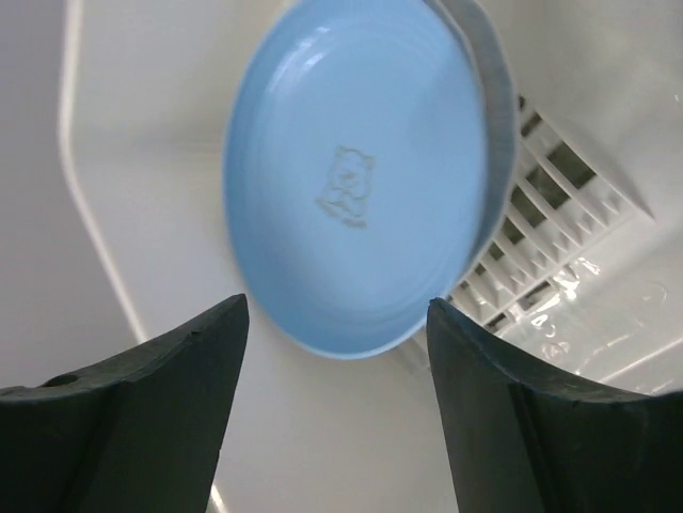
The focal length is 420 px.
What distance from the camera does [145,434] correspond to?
0.08 meters

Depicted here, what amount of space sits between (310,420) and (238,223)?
13.8 centimetres

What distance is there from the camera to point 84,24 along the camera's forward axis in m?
0.24

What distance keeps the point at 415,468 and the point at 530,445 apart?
23.3 cm

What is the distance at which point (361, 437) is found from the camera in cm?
26.5

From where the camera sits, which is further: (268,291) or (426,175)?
(268,291)

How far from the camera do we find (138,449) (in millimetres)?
75

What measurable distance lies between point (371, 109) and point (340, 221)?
66mm

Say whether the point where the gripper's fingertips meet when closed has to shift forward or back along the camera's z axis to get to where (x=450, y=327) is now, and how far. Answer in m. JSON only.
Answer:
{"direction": "back", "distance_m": 0.036}

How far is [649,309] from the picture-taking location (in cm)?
19.4

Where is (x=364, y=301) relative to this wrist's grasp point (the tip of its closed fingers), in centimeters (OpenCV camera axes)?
(1.3, 0.8, 8.5)

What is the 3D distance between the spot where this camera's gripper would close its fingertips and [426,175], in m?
0.09

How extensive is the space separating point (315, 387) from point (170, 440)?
190 mm

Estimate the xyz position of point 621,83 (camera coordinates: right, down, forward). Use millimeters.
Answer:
(121, -76, 185)

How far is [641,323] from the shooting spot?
0.649 ft

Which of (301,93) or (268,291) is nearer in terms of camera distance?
(301,93)

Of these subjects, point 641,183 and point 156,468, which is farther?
point 641,183

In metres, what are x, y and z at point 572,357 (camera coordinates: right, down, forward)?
(0.119, 0.055, 0.222)

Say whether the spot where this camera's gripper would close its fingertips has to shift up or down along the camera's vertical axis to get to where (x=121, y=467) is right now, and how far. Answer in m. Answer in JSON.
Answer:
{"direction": "down", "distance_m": 0.018}

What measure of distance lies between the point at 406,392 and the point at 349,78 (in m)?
0.21

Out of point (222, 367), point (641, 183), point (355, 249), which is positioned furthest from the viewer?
point (355, 249)

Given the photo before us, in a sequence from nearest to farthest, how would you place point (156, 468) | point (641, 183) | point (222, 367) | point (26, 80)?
point (156, 468)
point (222, 367)
point (641, 183)
point (26, 80)

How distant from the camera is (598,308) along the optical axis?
0.21 metres

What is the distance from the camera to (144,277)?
26.7cm

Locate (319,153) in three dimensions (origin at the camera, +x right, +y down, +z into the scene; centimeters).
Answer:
(-1.8, -6.1, 25.4)

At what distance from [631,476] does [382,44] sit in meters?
0.21

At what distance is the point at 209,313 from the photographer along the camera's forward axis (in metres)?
0.12
